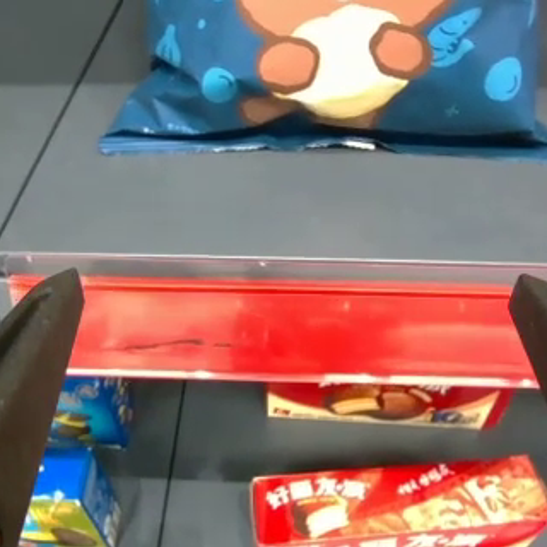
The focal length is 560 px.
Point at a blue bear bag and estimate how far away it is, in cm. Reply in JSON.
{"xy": [402, 76], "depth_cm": 21.9}
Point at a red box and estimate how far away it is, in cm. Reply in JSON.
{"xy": [409, 520], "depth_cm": 44.3}
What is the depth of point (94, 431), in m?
0.572
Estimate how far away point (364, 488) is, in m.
0.460
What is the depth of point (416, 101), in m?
0.228
